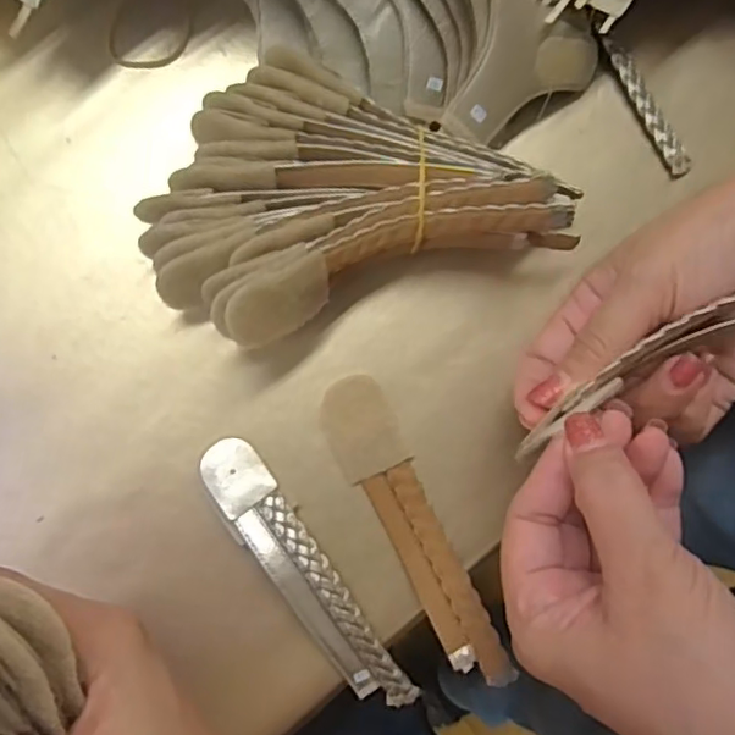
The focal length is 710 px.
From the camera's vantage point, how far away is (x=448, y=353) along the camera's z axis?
0.35 metres

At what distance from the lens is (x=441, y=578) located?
331mm

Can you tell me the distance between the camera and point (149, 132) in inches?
13.28

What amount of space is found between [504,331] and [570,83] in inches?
4.84

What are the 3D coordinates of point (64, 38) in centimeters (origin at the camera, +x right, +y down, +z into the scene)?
(-14.1, -15.3, 33.1)

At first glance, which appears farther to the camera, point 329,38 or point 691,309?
point 329,38

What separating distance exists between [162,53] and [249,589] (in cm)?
25.7

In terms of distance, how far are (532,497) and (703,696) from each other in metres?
0.08

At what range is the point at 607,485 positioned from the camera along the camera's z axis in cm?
22.4

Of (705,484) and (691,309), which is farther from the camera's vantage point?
(705,484)

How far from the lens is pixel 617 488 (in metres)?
0.22

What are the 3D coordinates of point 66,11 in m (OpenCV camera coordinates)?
(-0.140, -0.166, 0.332)

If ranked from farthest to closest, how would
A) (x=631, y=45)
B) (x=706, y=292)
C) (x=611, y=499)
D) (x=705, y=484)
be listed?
(x=705, y=484) → (x=631, y=45) → (x=706, y=292) → (x=611, y=499)

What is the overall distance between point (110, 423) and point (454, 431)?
0.16 metres

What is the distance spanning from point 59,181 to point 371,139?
14.7cm

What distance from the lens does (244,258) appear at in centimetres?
30.2

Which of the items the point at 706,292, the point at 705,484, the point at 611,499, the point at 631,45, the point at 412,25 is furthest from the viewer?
the point at 705,484

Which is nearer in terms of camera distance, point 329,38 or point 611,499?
point 611,499

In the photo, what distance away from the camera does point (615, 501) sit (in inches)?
8.68

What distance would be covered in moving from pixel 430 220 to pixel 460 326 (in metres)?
0.07

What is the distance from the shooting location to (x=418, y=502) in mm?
339

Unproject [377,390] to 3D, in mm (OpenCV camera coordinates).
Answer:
(5, 11, 338)

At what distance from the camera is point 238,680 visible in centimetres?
33.2
